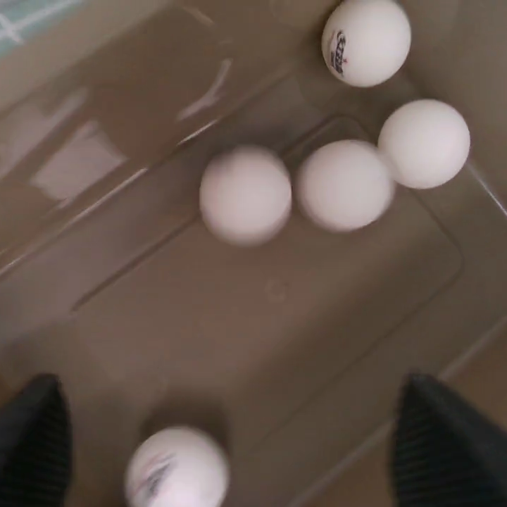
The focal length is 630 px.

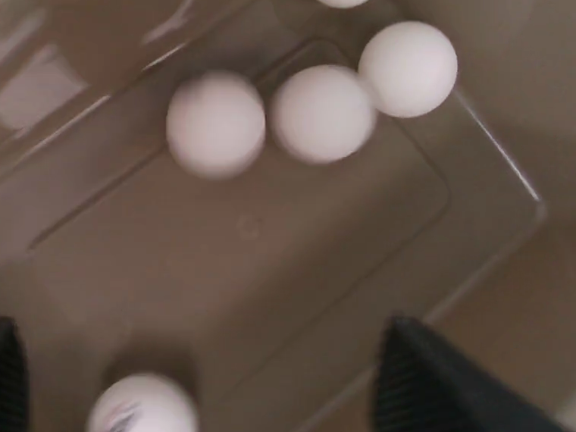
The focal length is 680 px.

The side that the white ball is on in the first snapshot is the right.
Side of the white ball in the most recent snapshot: right.
